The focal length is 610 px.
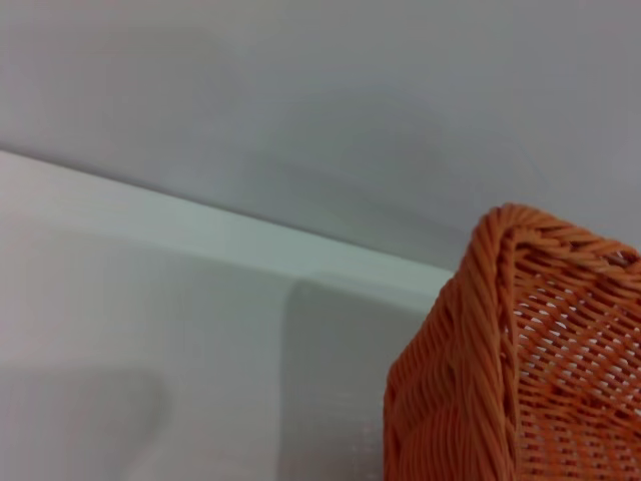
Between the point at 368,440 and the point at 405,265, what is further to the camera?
the point at 405,265

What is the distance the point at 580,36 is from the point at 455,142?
7.7 centimetres

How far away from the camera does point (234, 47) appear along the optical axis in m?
0.254

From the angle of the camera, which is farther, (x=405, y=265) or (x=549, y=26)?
(x=405, y=265)

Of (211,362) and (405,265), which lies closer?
(211,362)

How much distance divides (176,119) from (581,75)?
18.6 cm

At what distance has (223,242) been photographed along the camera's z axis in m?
0.346

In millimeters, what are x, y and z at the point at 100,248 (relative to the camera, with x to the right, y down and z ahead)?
(-104, 2, 300)

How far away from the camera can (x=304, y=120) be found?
0.294 metres

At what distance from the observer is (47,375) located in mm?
250

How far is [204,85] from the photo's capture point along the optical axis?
0.269 m

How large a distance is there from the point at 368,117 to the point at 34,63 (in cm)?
14.8

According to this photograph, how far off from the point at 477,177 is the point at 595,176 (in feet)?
0.219

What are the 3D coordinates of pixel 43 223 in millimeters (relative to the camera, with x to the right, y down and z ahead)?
(-128, -9, 291)

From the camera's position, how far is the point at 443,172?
0.335 metres

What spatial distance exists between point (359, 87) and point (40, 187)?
0.162m

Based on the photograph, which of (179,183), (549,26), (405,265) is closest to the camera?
(549,26)

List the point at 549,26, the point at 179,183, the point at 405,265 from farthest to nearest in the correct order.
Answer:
the point at 405,265
the point at 179,183
the point at 549,26

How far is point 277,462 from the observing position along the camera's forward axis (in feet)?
0.920

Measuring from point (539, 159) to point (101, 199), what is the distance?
9.12 inches

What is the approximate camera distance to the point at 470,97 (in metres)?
0.288

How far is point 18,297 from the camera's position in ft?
0.864

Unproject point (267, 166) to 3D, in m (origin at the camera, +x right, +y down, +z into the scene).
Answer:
(-0.024, -0.040, 0.322)
